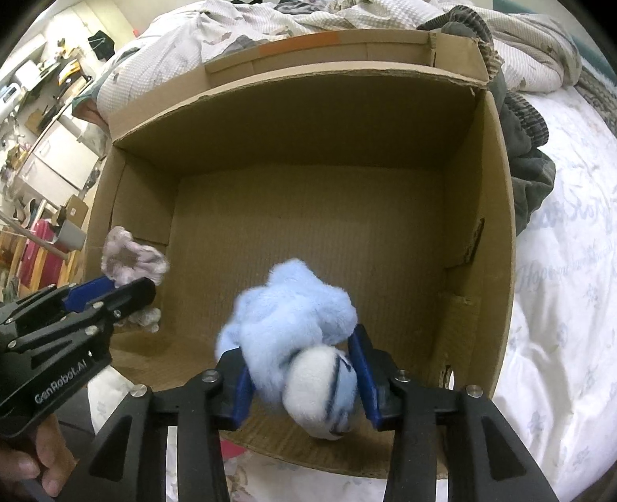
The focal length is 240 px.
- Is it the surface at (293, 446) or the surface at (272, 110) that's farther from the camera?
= surface at (272, 110)
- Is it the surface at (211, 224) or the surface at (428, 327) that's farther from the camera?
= surface at (211, 224)
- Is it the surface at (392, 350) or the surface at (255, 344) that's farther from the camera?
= surface at (392, 350)
